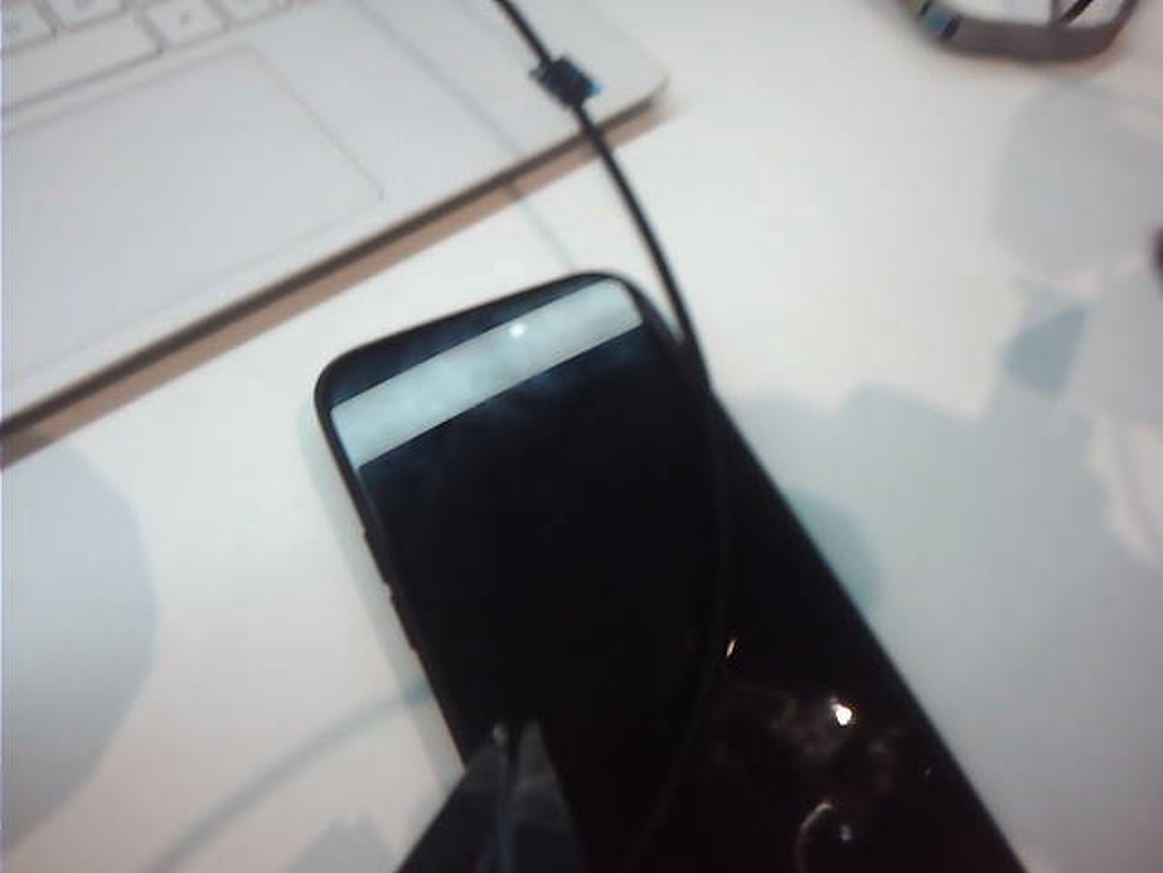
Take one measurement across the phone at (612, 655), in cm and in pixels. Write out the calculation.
True span ≈ 8.1 cm
Edges: (462, 753), (803, 532)
Span in the image = √((803 − 462)² + (753 − 532)²) = 406 px
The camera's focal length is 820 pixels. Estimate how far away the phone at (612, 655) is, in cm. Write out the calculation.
Distance = focal length × true span ÷ span in the image = 820 × 8.1 ÷ 406 = 16.4 cm
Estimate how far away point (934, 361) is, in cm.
21.1
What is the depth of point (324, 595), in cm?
16.6
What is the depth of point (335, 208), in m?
0.207
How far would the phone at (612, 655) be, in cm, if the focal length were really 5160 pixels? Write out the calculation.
Distance = focal length × true span ÷ span in the image = 5160 × 8.1 ÷ 406 = 102.9 cm
